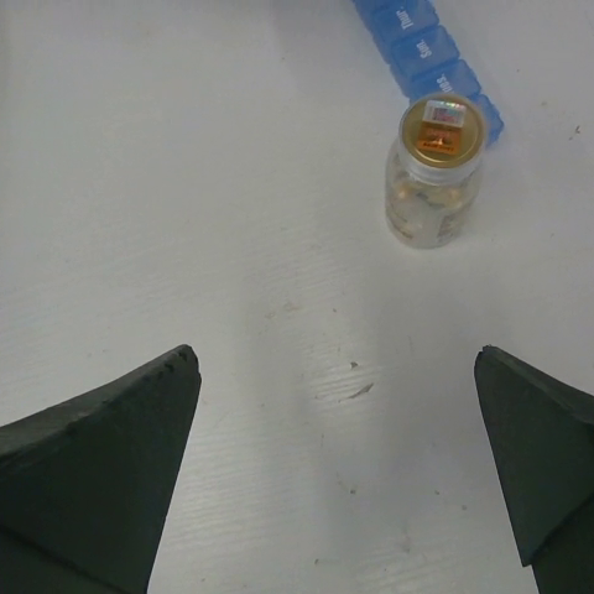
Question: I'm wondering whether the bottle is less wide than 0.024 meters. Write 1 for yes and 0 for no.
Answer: 0

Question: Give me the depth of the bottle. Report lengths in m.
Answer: 0.215 meters

